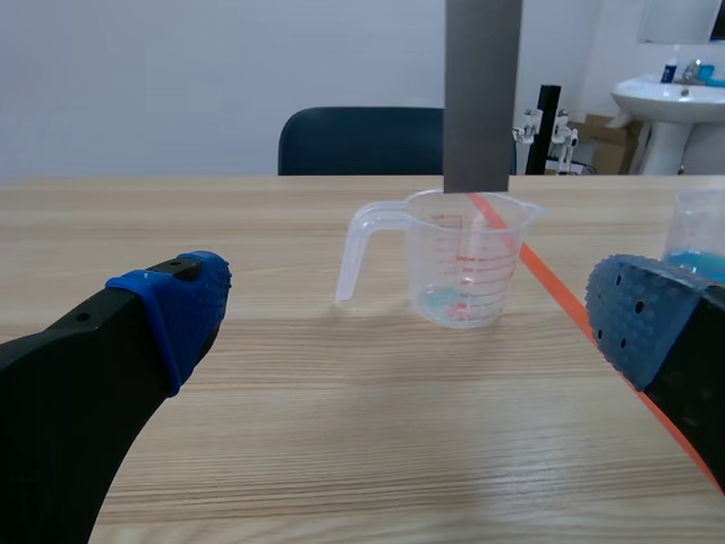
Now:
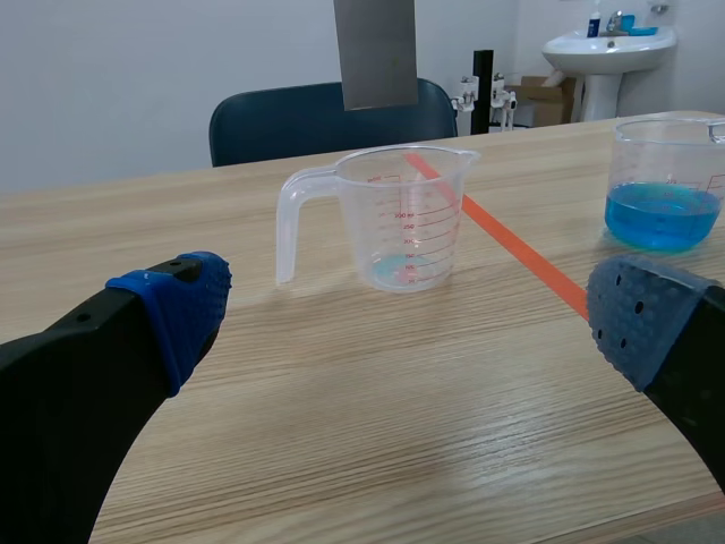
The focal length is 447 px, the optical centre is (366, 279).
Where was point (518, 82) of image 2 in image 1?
[582, 119]
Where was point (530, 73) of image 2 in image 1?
[596, 111]
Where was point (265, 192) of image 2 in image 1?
[328, 207]
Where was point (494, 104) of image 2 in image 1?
[554, 140]
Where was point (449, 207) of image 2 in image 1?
[507, 256]
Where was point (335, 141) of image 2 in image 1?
[397, 163]
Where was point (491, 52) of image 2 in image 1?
[558, 88]
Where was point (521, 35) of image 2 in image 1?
[592, 74]
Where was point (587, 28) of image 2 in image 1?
[661, 74]
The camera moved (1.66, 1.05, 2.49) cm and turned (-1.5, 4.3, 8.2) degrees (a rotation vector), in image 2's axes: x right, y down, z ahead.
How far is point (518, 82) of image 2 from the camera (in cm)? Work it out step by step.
Same point in image 1: (582, 119)
Lens distortion: small
Corrected for the turn = (582, 119) rotated by (1.5, -4.3, -8.2) degrees = (519, 84)
Parallax in y = 84 - 82 = 2 px, too small to triangulate
Depth ≈ 258.5 cm
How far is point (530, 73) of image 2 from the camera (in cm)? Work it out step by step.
Same point in image 1: (596, 111)
Lens distortion: small
Corrected for the turn = (596, 111) rotated by (1.5, -4.3, -8.2) degrees = (531, 75)
Parallax in y = 75 - 73 = 2 px, too small to triangulate
Depth ≈ 259.7 cm
